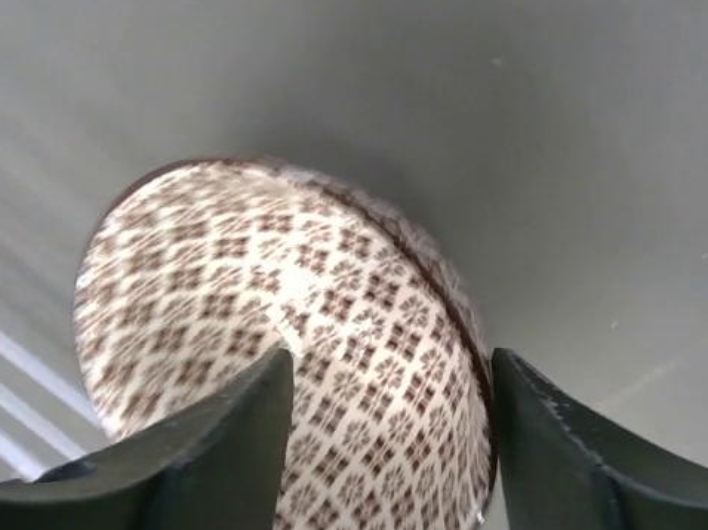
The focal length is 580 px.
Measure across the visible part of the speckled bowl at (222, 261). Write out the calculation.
Real size: about 11.6 cm
Edge pixels: (118, 200), (479, 524)
Size in pixels = sqrt((479 - 118)^2 + (524 - 200)^2) = 485 px
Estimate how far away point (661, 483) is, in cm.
6.9
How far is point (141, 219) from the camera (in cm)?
14.8
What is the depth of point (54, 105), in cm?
20.7
